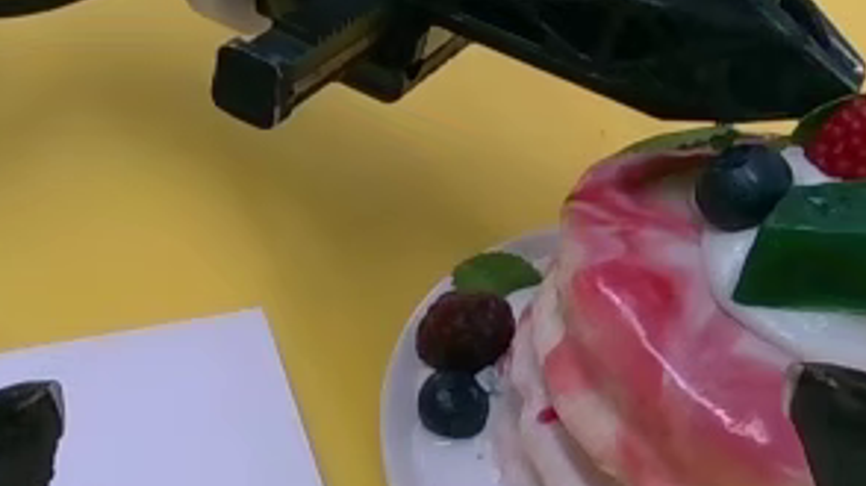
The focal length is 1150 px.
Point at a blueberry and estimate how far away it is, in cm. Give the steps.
Position in the image: (749, 178)
Edges: (706, 220), (777, 149)
Apparent size = √((777 − 706)² + (220 − 149)²) = 100 px
True size ≈ 1.5 cm
Depth = focal length × true size / apparent size = 1150 × 1.5 / 100 = 17.2 cm
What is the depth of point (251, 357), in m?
0.24
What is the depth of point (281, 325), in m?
0.25
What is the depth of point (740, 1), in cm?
17.9
